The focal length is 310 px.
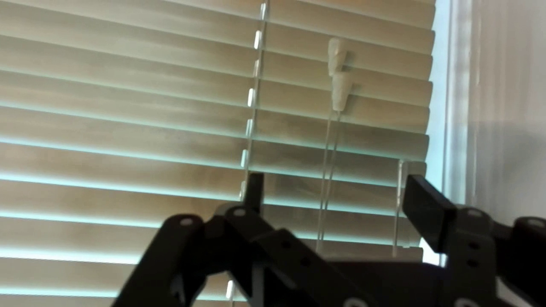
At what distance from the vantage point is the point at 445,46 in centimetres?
22.7

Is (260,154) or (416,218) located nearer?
(416,218)

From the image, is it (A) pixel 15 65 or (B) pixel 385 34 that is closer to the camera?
(A) pixel 15 65

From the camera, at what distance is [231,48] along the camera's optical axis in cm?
19.4

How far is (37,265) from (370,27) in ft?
0.802

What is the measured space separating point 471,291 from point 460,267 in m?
0.011

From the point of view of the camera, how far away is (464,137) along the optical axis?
8.52 inches

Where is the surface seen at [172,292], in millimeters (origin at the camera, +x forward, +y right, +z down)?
(81, -27, 36)

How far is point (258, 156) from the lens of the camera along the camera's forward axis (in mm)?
192

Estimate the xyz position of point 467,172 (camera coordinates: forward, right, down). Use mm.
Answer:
(212, 131, 12)

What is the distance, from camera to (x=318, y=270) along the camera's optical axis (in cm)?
8.1

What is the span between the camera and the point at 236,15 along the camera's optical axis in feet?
0.645

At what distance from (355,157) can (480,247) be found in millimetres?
116

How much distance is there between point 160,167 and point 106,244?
0.050 m

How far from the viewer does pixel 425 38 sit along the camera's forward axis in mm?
224

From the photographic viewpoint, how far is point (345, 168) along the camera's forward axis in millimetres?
203

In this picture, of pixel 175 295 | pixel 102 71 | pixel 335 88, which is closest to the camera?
pixel 175 295
